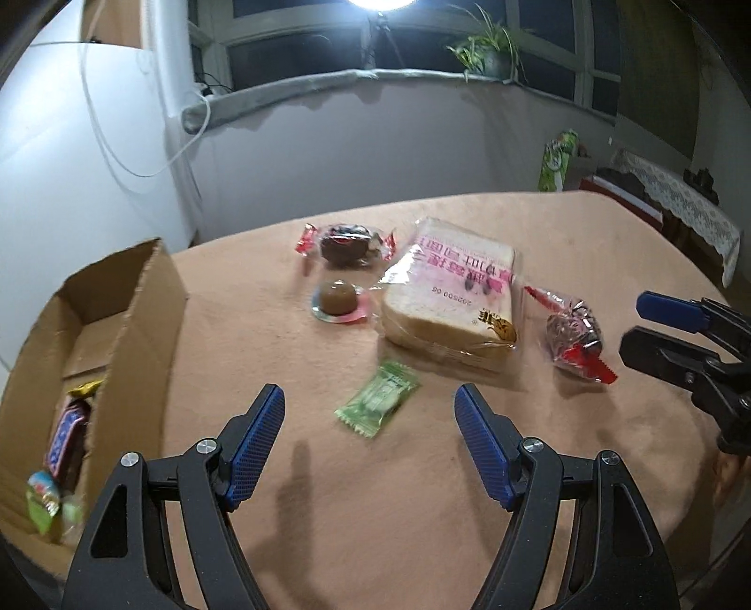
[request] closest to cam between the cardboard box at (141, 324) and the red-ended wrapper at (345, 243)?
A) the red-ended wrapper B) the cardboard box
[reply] B)
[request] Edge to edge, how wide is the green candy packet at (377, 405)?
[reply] 2.1 centimetres
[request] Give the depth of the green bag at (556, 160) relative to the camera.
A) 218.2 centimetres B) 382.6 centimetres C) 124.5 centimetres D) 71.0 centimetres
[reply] D)
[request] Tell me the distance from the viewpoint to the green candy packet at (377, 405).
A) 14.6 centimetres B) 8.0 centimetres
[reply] A)
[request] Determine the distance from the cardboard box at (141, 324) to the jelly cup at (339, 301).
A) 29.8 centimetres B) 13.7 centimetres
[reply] B)
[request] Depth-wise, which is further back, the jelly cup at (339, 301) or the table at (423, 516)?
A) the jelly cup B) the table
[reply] A)
